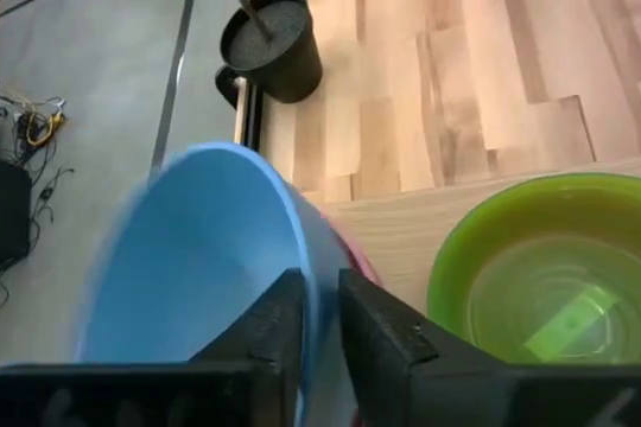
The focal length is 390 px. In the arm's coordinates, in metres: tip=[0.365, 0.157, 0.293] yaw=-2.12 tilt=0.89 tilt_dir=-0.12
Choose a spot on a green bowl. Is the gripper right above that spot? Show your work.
Green bowl: pixel (550, 285)
Spot straight below the gripper: (448, 359)
Offset right in the picture ≈ 0.071 m
Offset up in the picture ≈ 0.020 m
Picture right, in the arm's axes = (cos(yaw), sin(yaw)) = (cos(-2.12), sin(-2.12)) = (-0.522, -0.853)
Picture up, in the arm's axes = (-sin(yaw), cos(yaw)) = (0.853, -0.522)
Move = offset right * picture right + offset up * picture up = 0.071 * (-0.522, -0.853) + 0.020 * (0.853, -0.522) = (-0.020, -0.071) m
New position = tip + move = (0.365, 0.157) + (-0.020, -0.071) = (0.345, 0.086) m
Distance to move = sqrt((-0.020)^2 + (-0.071)^2) = 0.074 m
Lined up (within 0.02 m)? 0.074 >= 0.02, so no
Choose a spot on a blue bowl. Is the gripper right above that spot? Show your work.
Blue bowl: pixel (200, 273)
Spot straight below the gripper: (448, 359)
Offset right in the picture ≈ -0.086 m
Offset up in the picture ≈ 0.027 m
Picture right, in the arm's axes = (cos(yaw), sin(yaw)) = (cos(-2.12), sin(-2.12)) = (-0.522, -0.853)
Picture up, in the arm's axes = (-sin(yaw), cos(yaw)) = (0.853, -0.522)
Move = offset right * picture right + offset up * picture up = -0.086 * (-0.522, -0.853) + 0.027 * (0.853, -0.522) = (0.068, 0.059) m
New position = tip + move = (0.365, 0.157) + (0.068, 0.059) = (0.433, 0.216) m
Distance to move = sqrt(0.068^2 + 0.059^2) = 0.090 m
Lined up (within 0.02 m)? 0.090 >= 0.02, so no
